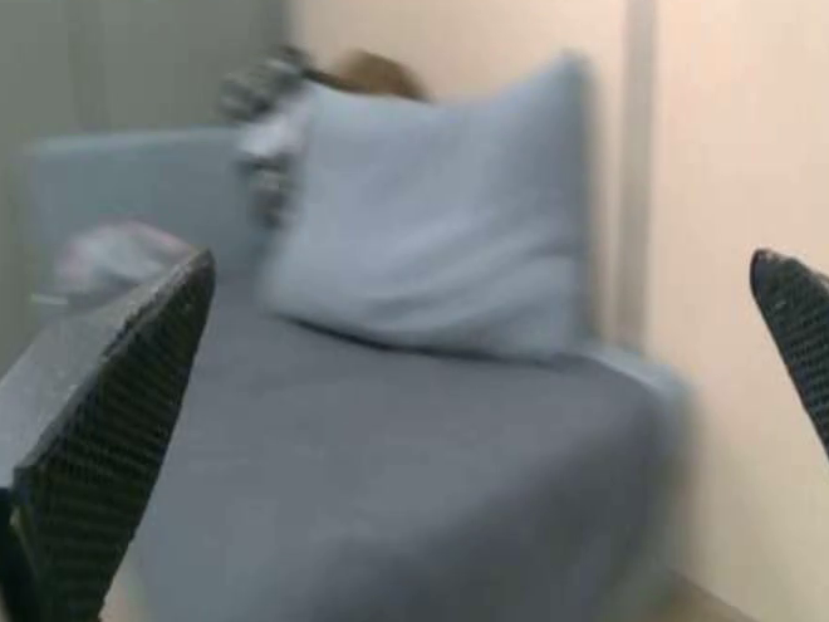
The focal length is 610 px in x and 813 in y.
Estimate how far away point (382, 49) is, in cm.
155.1
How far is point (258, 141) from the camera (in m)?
1.69
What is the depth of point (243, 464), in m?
0.73
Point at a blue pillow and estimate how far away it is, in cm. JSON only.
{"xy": [436, 233], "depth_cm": 108.2}
